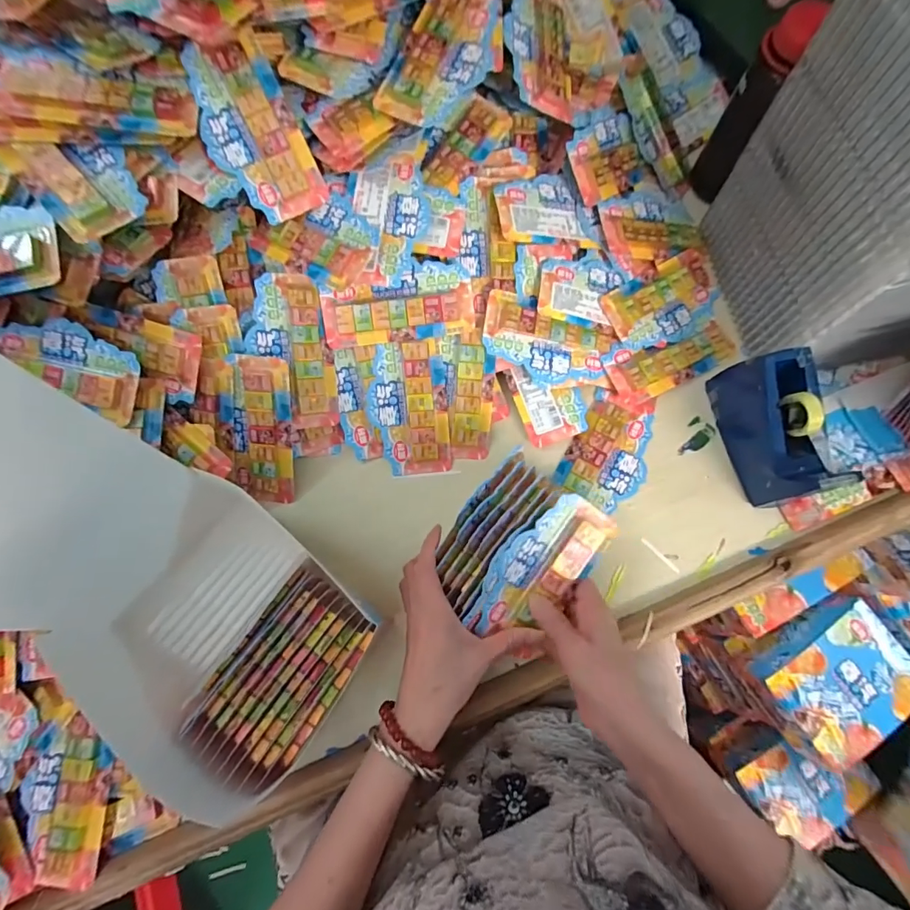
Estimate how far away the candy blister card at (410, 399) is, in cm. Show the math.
Edge pixels: (403, 342), (412, 475)
Real span ~ 13.5 cm
Span in pixels = sqrt((412 - 403)**2 + (475 - 342)**2) = 133 px
Focal length ~ 450 px
Depth = focal length * real span / span in pixels = 450 * 13.5 / 133 = 45.7 cm
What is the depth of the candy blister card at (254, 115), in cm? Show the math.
Edge pixels: (195, 43), (279, 223)
Real span ~ 17.5 cm
Span in pixels = sqrt((279 - 195)**2 + (223 - 43)**2) = 199 px
Depth = focal length * real span / span in pixels = 450 * 17.5 / 199 = 39.6 cm
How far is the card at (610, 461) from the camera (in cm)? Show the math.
Edge pixels: (651, 402), (594, 505)
Real span ~ 12.1 cm
Span in pixels = sqrt((651 - 594)**2 + (505 - 402)**2) = 118 px
Depth = focal length * real span / span in pixels = 450 * 12.1 / 118 = 46.1 cm
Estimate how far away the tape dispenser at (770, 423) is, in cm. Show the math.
Edge pixels: (752, 358), (806, 495)
Real span ~ 13.6 cm
Span in pixels = sqrt((806 - 752)**2 + (495 - 358)**2) = 147 px
Depth = focal length * real span / span in pixels = 450 * 13.6 / 147 = 41.6 cm
